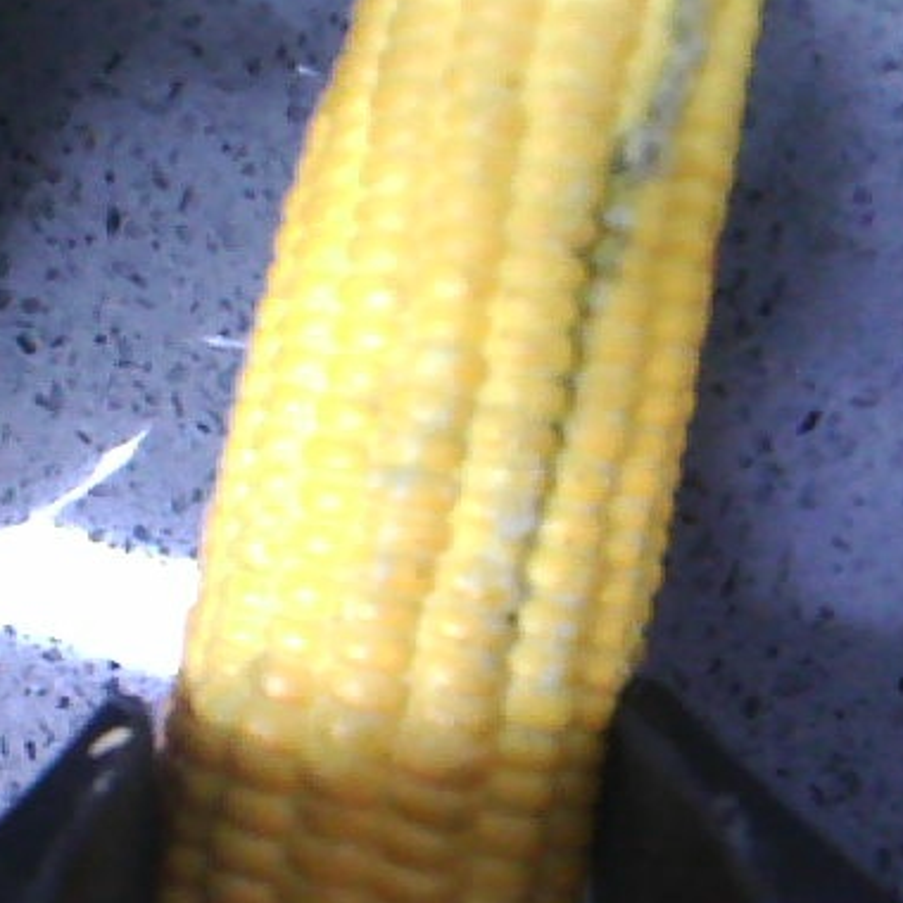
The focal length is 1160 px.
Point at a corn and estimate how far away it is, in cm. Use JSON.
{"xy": [436, 533], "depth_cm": 9.5}
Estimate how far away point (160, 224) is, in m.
0.15
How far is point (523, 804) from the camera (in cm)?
9.5
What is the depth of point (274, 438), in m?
0.10
